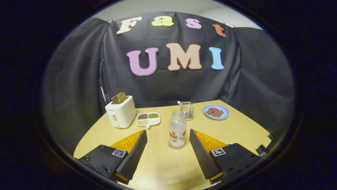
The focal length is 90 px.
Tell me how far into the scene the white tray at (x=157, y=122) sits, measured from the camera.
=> 506 millimeters.
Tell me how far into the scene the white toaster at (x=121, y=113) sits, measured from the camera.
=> 407 millimeters.
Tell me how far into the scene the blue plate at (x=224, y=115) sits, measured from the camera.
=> 503 millimeters.
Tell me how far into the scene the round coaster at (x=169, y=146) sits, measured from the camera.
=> 322 millimeters.
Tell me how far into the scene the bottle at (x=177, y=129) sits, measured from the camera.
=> 258 millimeters.
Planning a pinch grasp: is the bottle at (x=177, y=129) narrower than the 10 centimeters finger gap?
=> Yes.
